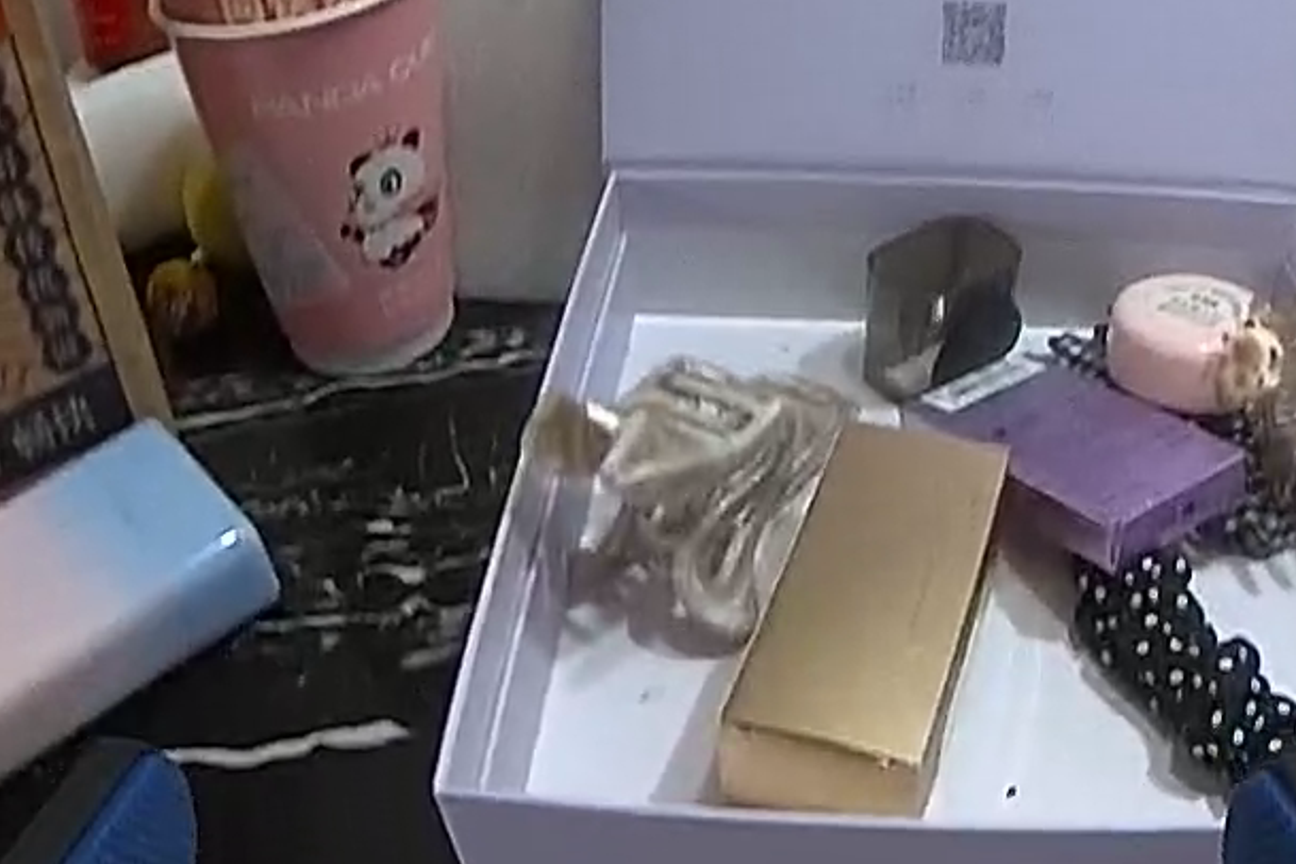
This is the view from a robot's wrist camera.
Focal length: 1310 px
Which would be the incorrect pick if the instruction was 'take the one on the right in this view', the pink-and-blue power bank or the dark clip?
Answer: the pink-and-blue power bank
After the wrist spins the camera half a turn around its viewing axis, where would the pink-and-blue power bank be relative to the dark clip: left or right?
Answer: right
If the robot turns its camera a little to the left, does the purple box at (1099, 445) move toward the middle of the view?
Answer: no
